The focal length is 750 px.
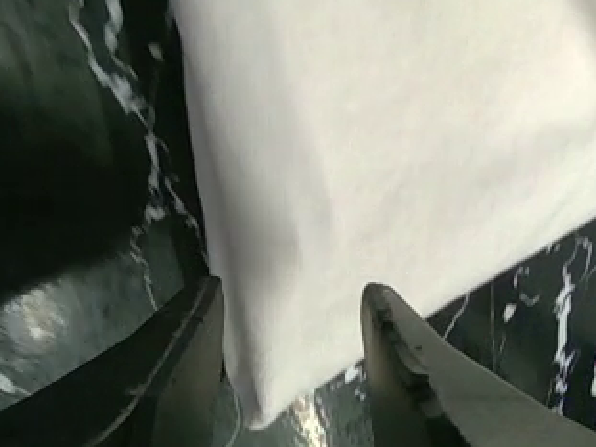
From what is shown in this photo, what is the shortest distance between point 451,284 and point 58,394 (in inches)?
6.03

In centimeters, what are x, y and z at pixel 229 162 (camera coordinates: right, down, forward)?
(-1.5, -1.3, 15.8)

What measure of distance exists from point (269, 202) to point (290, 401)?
0.178 ft

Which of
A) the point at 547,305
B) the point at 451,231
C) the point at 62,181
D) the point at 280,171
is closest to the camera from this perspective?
the point at 62,181

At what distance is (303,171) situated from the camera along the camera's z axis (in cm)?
17.2

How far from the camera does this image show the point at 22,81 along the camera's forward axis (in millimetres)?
135

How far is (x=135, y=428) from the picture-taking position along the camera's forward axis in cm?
7.9

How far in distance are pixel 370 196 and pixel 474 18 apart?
5.5 cm

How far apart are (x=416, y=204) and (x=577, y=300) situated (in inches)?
5.20

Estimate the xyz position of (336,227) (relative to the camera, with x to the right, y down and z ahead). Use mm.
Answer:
(9, 1, 184)

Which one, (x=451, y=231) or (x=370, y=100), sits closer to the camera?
(x=370, y=100)

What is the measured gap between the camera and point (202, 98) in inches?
5.91

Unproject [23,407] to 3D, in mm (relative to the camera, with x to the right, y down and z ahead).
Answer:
(-31, 21, 84)

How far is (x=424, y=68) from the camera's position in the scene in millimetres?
188

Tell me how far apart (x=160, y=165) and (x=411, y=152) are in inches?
2.70

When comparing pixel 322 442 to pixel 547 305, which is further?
pixel 547 305

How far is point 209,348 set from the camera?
0.435 feet

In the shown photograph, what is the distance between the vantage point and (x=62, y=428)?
76mm

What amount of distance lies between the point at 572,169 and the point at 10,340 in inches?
7.10

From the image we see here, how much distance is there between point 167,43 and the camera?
15.1 cm

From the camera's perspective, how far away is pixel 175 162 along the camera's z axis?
161mm

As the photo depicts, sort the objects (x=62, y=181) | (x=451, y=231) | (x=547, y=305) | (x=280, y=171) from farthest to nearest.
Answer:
1. (x=547, y=305)
2. (x=451, y=231)
3. (x=280, y=171)
4. (x=62, y=181)

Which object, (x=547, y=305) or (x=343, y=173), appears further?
(x=547, y=305)
